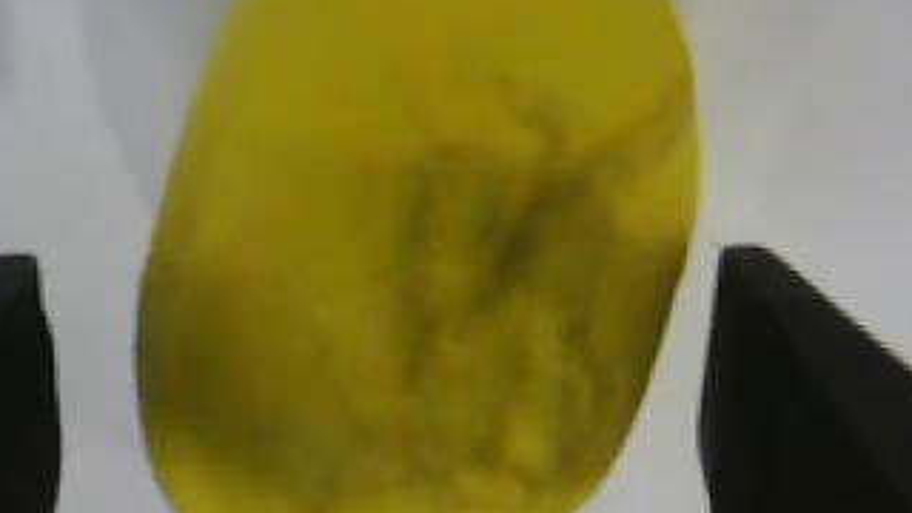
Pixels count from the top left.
i need the depth for the lemon at (420, 280)
Answer in mm. Answer: 110 millimetres
how far left-right is the lemon at (420, 280) relative to the hand
Answer in mm. Answer: 4 millimetres to the right
